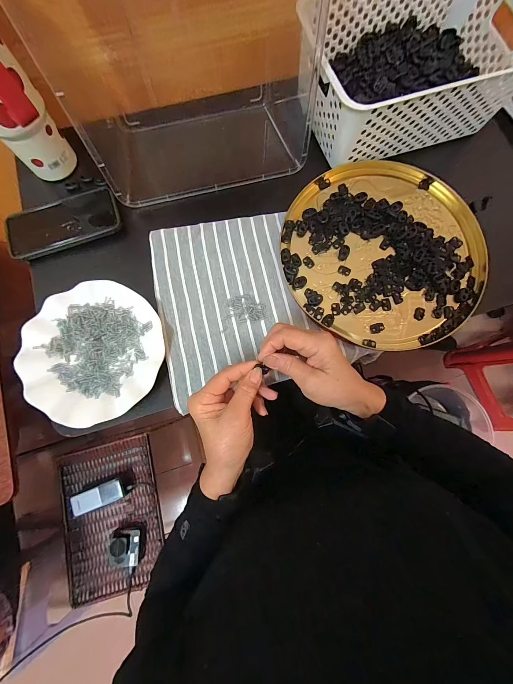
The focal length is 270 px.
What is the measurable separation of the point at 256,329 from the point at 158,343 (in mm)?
134

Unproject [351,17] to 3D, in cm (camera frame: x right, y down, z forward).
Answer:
(14.2, -48.4, 40.3)

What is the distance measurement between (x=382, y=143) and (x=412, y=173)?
0.07 meters

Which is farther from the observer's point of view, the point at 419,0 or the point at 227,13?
the point at 419,0

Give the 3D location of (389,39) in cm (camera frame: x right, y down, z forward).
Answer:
(20.9, -47.6, 42.4)

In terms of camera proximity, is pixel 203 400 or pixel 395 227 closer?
pixel 203 400

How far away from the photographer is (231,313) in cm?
38.7

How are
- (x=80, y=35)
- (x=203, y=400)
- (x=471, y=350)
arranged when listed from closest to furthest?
1. (x=203, y=400)
2. (x=80, y=35)
3. (x=471, y=350)

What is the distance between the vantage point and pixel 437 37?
0.44 meters

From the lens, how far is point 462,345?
1117 mm

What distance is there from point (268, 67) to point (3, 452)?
0.85 m

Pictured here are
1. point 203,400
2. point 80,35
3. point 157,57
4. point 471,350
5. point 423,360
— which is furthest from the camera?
point 423,360

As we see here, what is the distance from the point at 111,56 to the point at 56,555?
1.18 metres

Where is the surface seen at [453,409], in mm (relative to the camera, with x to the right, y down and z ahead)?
(545, 186, 745)

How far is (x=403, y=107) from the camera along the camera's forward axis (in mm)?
351

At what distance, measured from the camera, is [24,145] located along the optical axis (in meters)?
0.38

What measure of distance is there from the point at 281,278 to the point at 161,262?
0.589 ft

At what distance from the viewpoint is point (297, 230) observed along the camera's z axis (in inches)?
16.21

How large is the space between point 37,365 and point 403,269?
1.717ft

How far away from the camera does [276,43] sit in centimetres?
39.5

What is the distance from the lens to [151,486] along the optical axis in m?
0.73

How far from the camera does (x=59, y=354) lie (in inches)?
14.49

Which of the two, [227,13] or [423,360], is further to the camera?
[423,360]
